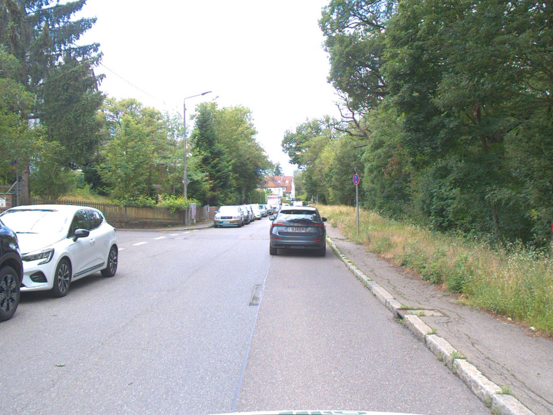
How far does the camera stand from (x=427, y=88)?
19.2 meters

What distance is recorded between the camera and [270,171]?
72.9m

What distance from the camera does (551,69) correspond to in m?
12.7

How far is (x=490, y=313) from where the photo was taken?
7.87 meters

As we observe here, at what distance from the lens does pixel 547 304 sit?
6094mm

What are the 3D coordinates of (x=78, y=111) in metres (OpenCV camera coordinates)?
(-9.26, -4.27, 26.36)

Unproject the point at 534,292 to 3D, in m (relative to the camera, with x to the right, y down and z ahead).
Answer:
(3.31, 1.04, 7.09)

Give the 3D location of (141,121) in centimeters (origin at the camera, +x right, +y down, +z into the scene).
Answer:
(-900, -542, 3739)

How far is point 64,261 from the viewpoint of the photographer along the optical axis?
9.18 meters

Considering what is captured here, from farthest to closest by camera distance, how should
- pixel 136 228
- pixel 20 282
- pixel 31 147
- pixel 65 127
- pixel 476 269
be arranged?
pixel 136 228
pixel 65 127
pixel 31 147
pixel 476 269
pixel 20 282

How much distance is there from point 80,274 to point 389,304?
17.7ft

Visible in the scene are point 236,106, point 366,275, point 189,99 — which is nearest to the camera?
point 366,275

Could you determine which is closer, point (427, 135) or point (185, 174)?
point (427, 135)

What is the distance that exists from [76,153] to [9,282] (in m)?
20.7

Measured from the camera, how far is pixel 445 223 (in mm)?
26455

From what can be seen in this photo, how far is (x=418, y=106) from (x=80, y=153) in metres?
16.1

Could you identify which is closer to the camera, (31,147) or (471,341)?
(471,341)

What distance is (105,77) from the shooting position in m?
27.8

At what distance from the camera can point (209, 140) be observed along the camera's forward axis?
52098mm

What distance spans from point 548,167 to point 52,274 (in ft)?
34.5

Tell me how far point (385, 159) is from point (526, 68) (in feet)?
101

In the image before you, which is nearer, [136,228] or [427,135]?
[427,135]

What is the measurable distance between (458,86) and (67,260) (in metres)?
9.55
